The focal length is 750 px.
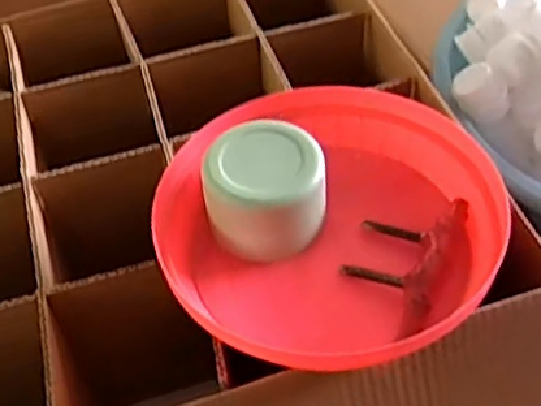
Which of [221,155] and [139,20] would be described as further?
[139,20]

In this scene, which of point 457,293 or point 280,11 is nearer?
point 457,293

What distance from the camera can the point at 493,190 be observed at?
51.9 cm

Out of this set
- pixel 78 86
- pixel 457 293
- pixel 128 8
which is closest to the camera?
pixel 457 293

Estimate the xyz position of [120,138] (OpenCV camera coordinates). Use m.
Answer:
(-0.146, -0.063, 0.725)

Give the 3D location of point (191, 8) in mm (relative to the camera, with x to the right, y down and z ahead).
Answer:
(-86, -212, 816)

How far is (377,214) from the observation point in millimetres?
560

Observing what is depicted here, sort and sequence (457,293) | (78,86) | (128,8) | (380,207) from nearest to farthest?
(457,293) < (380,207) < (78,86) < (128,8)

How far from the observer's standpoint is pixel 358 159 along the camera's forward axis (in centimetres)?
60.5

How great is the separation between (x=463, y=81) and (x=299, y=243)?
0.252 metres

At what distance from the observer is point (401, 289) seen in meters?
0.498

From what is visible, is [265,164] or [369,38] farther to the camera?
[369,38]

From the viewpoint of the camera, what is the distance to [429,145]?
1.844 ft

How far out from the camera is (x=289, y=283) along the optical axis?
53.0 centimetres

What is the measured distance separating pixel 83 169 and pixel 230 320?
20.3 cm

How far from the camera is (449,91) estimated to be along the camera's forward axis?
68.2cm

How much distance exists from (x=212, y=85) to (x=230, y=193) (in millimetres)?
255

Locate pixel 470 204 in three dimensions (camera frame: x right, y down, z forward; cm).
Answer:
(14.3, 0.1, 54.1)

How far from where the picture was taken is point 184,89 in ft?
2.362

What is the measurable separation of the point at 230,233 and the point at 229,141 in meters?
0.065

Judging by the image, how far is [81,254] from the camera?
676 mm

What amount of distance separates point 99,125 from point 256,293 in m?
0.285

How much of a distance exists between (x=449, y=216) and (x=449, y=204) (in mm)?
15
